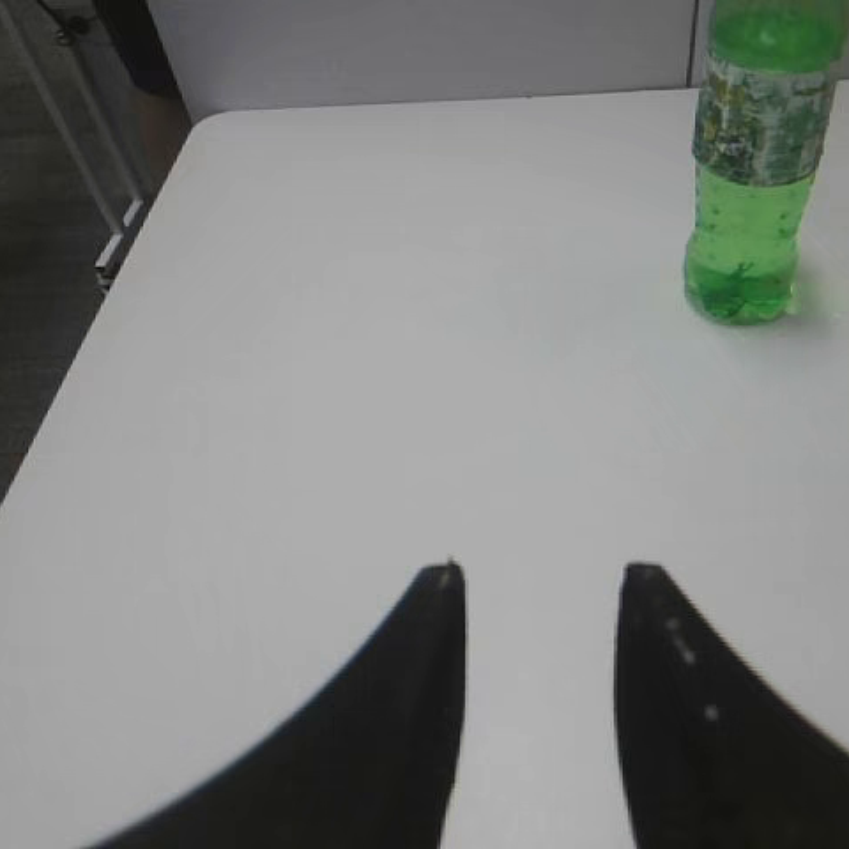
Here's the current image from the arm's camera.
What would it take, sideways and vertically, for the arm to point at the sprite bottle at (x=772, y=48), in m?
right 0.10 / up 0.08
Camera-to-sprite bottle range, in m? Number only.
0.36
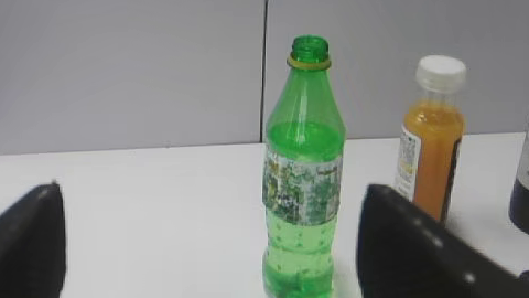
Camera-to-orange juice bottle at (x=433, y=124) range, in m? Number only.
0.47
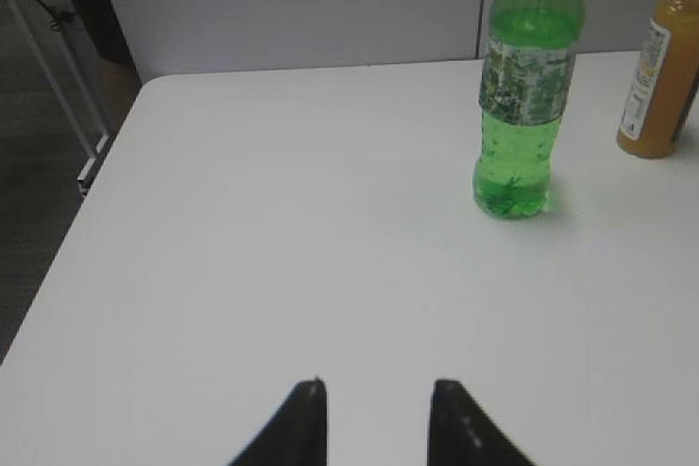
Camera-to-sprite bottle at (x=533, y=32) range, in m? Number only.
0.36
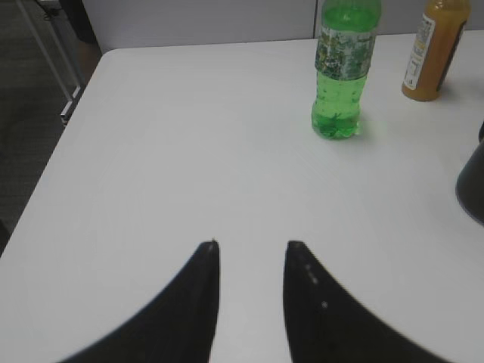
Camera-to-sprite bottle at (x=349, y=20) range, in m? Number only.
0.36
